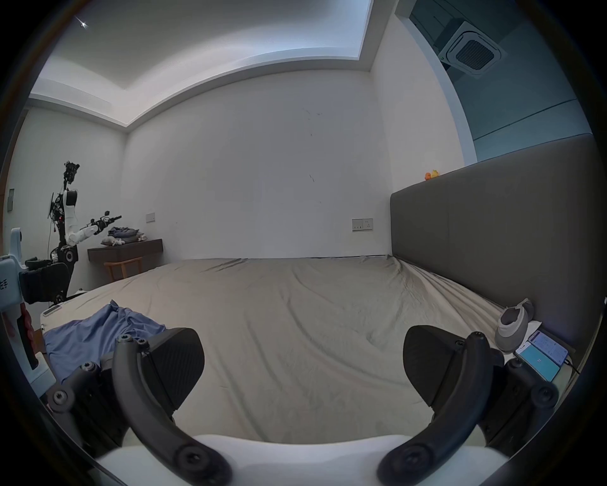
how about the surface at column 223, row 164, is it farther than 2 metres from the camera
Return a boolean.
false
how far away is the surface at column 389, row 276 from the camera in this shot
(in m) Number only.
0.839
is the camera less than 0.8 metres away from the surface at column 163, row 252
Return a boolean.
false
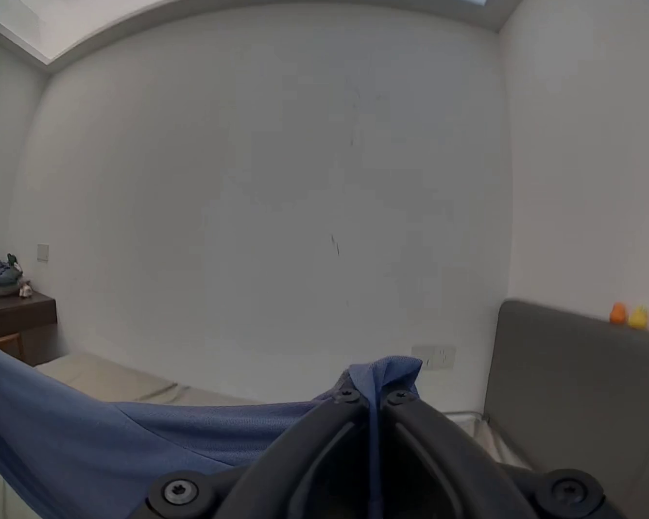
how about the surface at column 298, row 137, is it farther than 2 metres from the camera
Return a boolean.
false
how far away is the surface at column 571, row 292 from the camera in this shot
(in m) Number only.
0.525
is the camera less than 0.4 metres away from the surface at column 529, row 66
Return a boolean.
false
